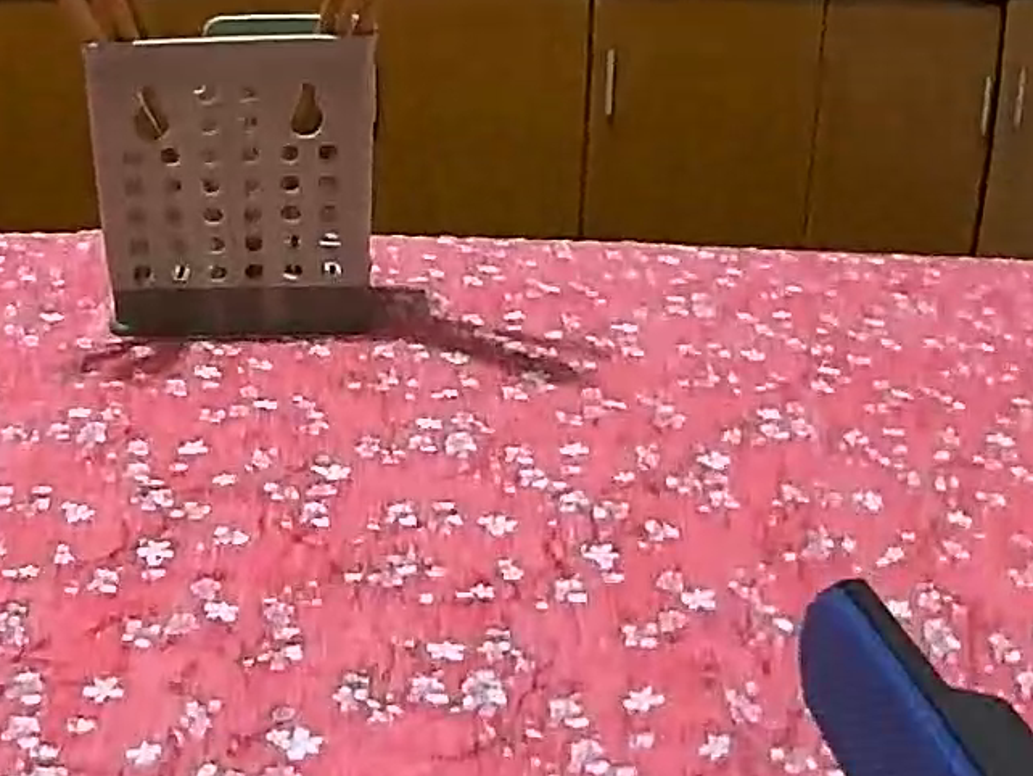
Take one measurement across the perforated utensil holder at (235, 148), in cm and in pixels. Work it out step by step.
Actual size ≈ 12.7 cm
Opposite edges: (98, 185), (370, 185)
Size in pixels = 370 - 98 = 272 px
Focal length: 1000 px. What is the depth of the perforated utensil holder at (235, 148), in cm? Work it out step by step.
Distance = focal length * actual size / size in pixels = 1000 * 12.7 / 272 = 46.7 cm
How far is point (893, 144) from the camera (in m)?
1.598
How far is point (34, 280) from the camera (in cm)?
53.5
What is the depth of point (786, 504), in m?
0.337
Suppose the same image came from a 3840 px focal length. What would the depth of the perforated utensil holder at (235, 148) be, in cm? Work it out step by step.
Distance = focal length * actual size / size in pixels = 3840 * 12.7 / 272 = 179.3 cm
